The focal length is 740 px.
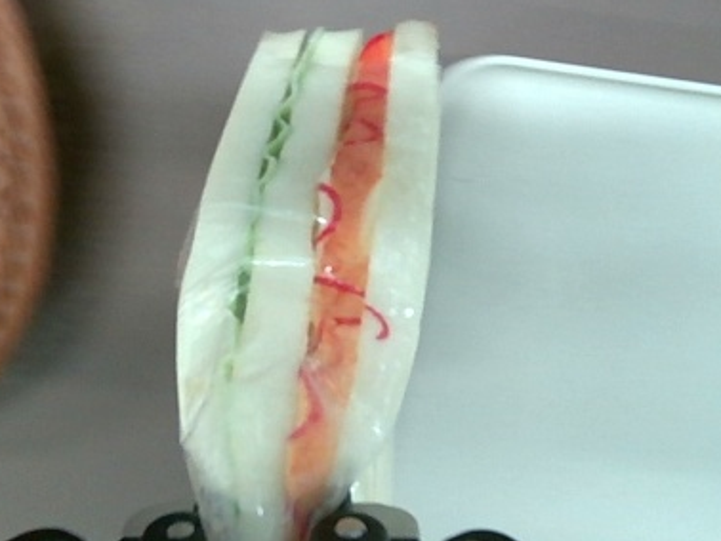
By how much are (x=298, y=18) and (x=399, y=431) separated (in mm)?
185

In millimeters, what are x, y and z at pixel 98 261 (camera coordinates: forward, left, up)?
(316, 113, 4)

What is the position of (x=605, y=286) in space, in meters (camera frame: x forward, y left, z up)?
(0.312, -0.102, -0.006)

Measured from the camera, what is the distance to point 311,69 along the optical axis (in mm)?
171

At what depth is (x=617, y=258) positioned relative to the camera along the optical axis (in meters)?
0.307

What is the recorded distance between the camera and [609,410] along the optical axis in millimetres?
332

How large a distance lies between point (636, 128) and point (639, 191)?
2.6 centimetres

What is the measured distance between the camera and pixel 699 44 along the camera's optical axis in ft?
0.910

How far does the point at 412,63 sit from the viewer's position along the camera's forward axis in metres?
0.172

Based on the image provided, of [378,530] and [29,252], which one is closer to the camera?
[378,530]

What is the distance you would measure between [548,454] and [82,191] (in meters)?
0.235

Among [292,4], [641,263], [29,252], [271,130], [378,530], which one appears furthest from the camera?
[641,263]

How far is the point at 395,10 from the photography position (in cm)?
27.7

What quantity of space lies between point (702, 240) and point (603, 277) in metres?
0.042

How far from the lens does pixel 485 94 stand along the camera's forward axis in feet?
0.937

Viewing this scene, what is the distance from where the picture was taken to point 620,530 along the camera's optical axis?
0.354 meters

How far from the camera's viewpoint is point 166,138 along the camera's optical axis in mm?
296

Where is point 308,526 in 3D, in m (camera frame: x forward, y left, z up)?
(0.132, 0.009, -0.045)

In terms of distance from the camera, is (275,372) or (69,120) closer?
(275,372)

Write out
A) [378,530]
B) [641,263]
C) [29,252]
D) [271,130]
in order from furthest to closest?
1. [641,263]
2. [29,252]
3. [271,130]
4. [378,530]

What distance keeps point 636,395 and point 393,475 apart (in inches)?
4.49

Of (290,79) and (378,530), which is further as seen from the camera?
(290,79)

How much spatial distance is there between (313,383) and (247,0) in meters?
0.190
